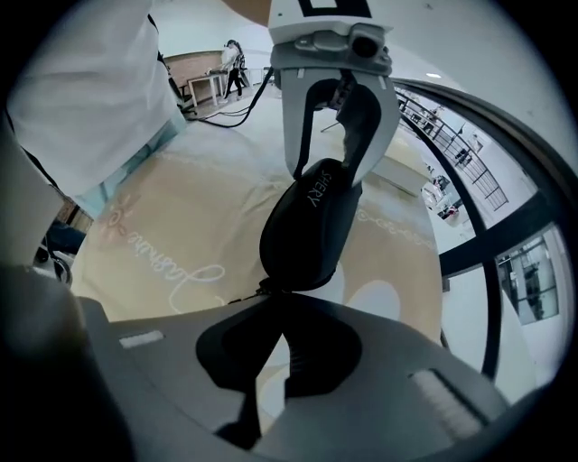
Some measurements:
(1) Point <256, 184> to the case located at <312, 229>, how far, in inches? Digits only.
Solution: 4.7
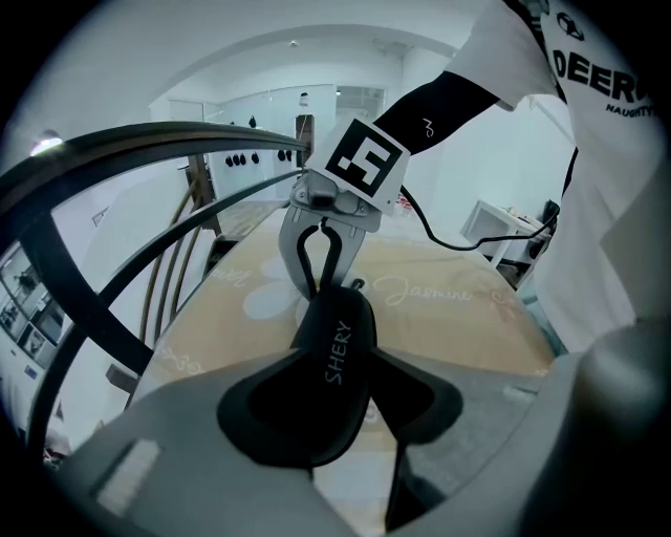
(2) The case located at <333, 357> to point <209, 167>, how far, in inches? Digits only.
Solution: 176.0
